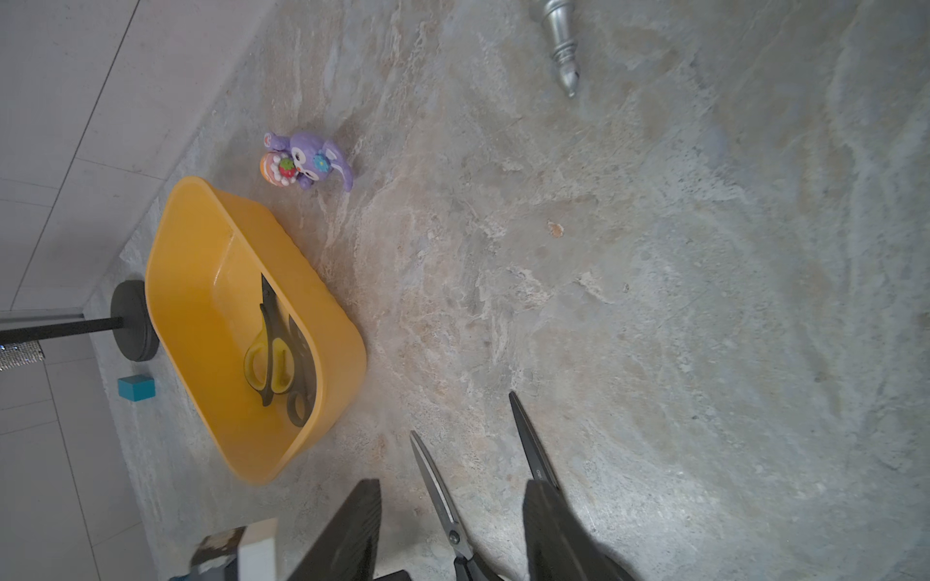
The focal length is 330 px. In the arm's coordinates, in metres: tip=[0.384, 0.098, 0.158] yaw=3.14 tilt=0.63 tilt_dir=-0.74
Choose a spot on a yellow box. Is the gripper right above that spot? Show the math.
Yellow box: at (224, 243)
Going straight down, the gripper lands at: (554, 373)
Gap right in the image ≈ -0.348 m
Gap up in the image ≈ 0.097 m
Image right, in the arm's axes = (cos(yaw), sin(yaw)) = (cos(3.14), sin(3.14)) = (-1.000, 0.002)
Image up, in the arm's axes = (-sin(yaw), cos(yaw)) = (-0.002, -1.000)
Move = gap right × image right + gap up × image up = -0.348 × (-1.000, 0.002) + 0.097 × (-0.002, -1.000) = (0.348, -0.098) m
New position = tip + move = (0.384, 0.098) + (0.348, -0.098) = (0.732, 0.000) m
Distance to move = √(0.348² + (-0.098)²) = 0.362 m
Lined up (within 0.02 m)? 0.362 ≥ 0.02, so no
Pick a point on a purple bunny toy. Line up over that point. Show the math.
Purple bunny toy: at (317, 156)
Going straight down, the gripper lands at: (554, 373)
Gap right in the image ≈ -0.182 m
Gap up in the image ≈ 0.154 m
Image right, in the arm's axes = (cos(yaw), sin(yaw)) = (cos(3.14), sin(3.14)) = (-1.000, 0.002)
Image up, in the arm's axes = (-sin(yaw), cos(yaw)) = (-0.002, -1.000)
Move = gap right × image right + gap up × image up = -0.182 × (-1.000, 0.002) + 0.154 × (-0.002, -1.000) = (0.182, -0.154) m
New position = tip + move = (0.384, 0.098) + (0.182, -0.154) = (0.566, -0.056) m
Distance to move = √(0.182² + (-0.154)²) = 0.238 m
Already lined up (within 0.02 m)? 0.238 ≥ 0.02, so no
